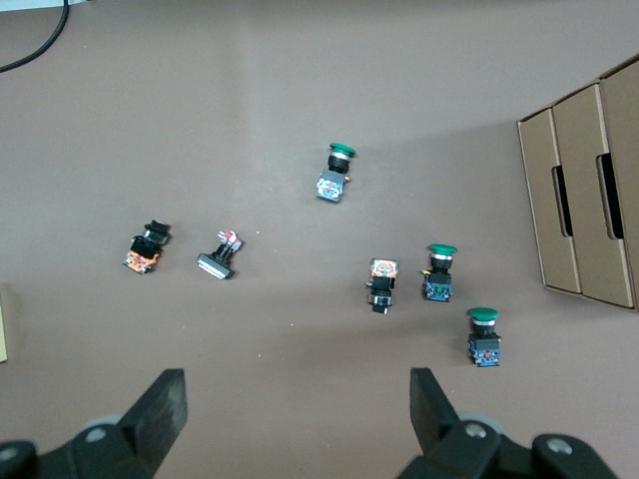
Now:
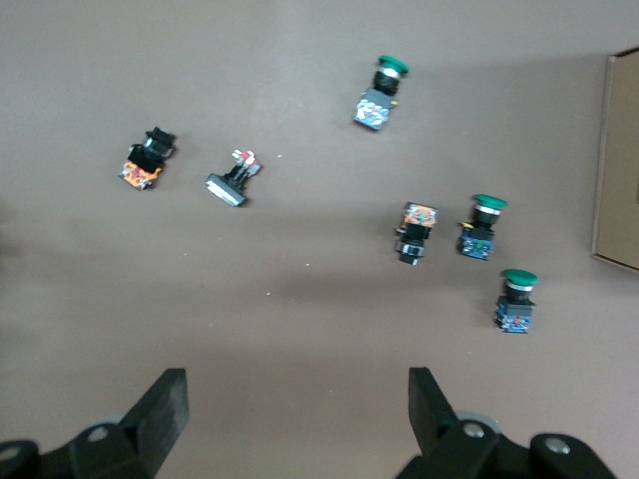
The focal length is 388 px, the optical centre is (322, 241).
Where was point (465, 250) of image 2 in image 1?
[428, 295]
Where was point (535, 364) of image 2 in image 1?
[516, 396]
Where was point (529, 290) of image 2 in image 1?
[492, 324]
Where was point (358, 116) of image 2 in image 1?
[319, 192]
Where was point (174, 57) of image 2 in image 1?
[165, 163]
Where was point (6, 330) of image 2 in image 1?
[23, 417]
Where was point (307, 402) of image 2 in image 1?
[306, 459]
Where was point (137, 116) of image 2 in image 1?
[137, 213]
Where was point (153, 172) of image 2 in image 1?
[152, 258]
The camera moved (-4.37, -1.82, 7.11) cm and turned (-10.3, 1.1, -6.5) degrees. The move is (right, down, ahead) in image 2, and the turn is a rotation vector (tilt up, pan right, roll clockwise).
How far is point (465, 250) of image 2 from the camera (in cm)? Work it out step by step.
Same point in image 1: (428, 295)
Lens distortion: small
With the camera's turn undone = (428, 295) rotated by (10.3, -1.1, 6.5) degrees = (416, 236)
Parallax in x = 416 − 465 = -49 px
Pixels from centre = 416 − 322 = 94 px
Depth = (focal length × move right − pixels from centre × move ahead) ÷ parallax = (388 × (-4.37) − 94 × 7.11) ÷ (-49) = (-1695.56 − 668.34) ÷ (-49) = -2363.9 ÷ (-49) = 48.2 cm
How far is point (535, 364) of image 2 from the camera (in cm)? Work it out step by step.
Same point in image 1: (516, 396)
Lens distortion: small
With the camera's turn undone = (516, 396) rotated by (10.3, -1.1, 6.5) degrees = (482, 338)
Parallax in x = 482 − 535 = -53 px
Pixels from centre = 482 − 322 = 160 px
Depth = (focal length × move right − pixels from centre × move ahead) ÷ parallax = (388 × (-4.37) − 160 × 7.11) ÷ (-53) = (-1695.56 − 1137.6) ÷ (-53) = -2833.16 ÷ (-53) = 53.5 cm
